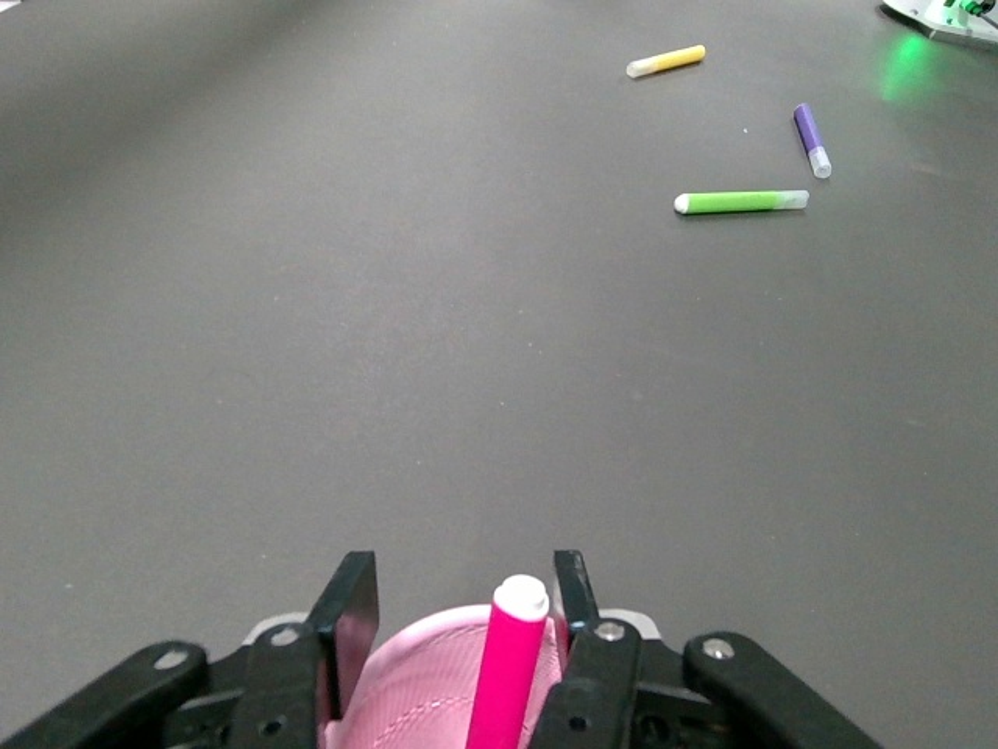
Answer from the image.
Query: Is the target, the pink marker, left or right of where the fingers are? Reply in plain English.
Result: The lateral correction needed for the pink marker is to the right.
